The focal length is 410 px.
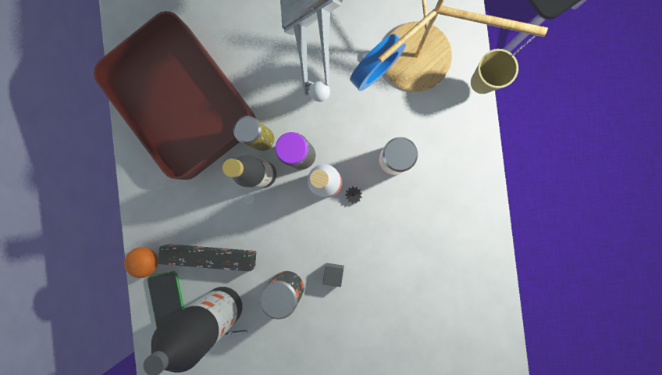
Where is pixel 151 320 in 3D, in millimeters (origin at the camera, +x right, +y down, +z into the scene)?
(-399, 296, 912)

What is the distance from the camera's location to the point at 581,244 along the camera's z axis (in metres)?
1.687

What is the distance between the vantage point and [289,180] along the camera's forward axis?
2.947ft

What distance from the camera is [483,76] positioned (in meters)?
0.812

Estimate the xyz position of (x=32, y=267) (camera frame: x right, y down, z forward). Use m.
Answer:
(-0.772, 0.207, 1.059)

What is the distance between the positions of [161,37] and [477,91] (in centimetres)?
69.3

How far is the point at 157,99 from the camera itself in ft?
3.004

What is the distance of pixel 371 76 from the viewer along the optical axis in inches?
29.56

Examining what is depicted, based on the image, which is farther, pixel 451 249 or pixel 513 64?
pixel 451 249

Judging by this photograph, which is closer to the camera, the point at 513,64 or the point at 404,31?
the point at 513,64

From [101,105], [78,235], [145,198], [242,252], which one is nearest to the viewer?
[242,252]

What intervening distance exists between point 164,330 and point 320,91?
0.450 meters

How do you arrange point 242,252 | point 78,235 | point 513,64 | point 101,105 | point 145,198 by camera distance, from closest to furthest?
point 513,64 < point 242,252 < point 145,198 < point 78,235 < point 101,105

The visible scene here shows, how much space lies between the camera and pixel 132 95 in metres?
0.919

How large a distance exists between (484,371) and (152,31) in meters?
1.025

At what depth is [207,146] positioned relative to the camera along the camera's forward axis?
35.72 inches

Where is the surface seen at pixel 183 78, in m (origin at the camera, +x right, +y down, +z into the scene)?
(-0.328, -0.243, 0.913)

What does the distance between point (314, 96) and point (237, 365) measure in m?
0.619

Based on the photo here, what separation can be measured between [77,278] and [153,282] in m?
0.486

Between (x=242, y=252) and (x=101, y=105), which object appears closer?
(x=242, y=252)

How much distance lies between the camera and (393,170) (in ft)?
2.525

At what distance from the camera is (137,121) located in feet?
3.011

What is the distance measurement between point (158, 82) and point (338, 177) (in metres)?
0.484
